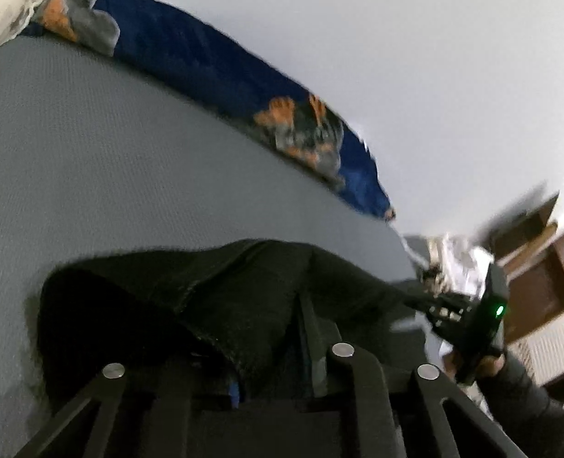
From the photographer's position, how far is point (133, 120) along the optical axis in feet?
0.92

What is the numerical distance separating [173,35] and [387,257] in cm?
70.8

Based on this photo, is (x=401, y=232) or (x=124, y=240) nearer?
(x=124, y=240)

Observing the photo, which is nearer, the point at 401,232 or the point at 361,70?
the point at 361,70

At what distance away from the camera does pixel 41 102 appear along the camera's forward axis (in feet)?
0.61

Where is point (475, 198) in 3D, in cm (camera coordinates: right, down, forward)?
(86.9, -13.1, 105.9)

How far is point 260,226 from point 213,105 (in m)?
0.21

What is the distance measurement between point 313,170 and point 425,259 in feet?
2.77

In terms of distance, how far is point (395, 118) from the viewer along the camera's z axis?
0.63 metres

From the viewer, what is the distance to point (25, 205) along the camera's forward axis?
0.483 feet

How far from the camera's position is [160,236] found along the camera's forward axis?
9.40 inches

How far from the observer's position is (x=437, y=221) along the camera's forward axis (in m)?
1.16

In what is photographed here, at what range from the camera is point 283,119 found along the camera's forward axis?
455mm

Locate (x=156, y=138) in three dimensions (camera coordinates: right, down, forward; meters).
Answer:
(-0.145, -0.105, 0.296)

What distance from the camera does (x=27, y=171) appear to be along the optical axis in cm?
15.7

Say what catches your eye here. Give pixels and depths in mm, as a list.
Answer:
- blue blanket [194, 49]: 318 mm

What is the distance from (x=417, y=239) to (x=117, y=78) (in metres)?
1.26

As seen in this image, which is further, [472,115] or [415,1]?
[472,115]
